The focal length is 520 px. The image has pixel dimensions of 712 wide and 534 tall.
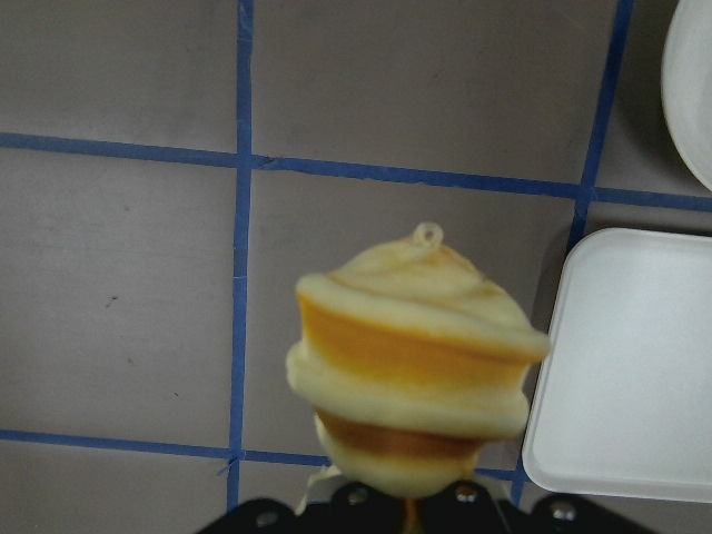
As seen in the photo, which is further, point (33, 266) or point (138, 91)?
point (33, 266)

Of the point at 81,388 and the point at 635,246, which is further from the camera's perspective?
the point at 81,388

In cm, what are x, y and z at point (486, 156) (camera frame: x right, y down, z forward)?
(8.8, -7.6, 35.4)

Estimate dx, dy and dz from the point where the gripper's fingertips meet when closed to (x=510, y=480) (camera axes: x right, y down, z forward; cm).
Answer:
(11.5, 12.1, 27.3)

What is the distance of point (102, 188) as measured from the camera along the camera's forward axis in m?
0.362

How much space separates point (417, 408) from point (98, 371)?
1.207 ft

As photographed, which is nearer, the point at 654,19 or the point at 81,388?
the point at 654,19

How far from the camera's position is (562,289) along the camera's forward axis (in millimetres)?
377

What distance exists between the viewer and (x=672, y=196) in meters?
0.361

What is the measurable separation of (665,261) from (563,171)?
103 millimetres

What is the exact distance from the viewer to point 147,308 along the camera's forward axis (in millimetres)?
389

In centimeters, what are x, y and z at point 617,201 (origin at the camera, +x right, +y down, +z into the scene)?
(18.2, -4.6, 36.2)

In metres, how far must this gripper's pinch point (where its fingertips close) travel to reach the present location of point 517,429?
0.044

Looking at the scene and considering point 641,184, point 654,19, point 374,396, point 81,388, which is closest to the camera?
point 374,396

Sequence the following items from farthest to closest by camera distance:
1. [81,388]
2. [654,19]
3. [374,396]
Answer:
[81,388]
[654,19]
[374,396]

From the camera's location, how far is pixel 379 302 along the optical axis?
0.112m

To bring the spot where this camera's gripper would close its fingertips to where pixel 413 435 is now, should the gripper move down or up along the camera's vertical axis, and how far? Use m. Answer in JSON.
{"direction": "up", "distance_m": 0.020}

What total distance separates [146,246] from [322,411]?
0.989 feet

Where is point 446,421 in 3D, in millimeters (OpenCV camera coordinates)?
(20, 34, 115)

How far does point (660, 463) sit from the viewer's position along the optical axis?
42.4 centimetres

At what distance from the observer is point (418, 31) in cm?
33.0

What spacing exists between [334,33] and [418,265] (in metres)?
0.261

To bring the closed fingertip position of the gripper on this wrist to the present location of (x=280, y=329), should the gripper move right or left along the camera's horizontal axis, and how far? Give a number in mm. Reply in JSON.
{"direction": "left", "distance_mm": 71}

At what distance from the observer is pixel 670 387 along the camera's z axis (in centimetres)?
40.3

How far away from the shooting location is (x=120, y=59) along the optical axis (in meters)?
0.336

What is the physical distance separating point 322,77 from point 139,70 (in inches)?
4.70

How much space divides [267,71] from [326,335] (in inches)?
10.71
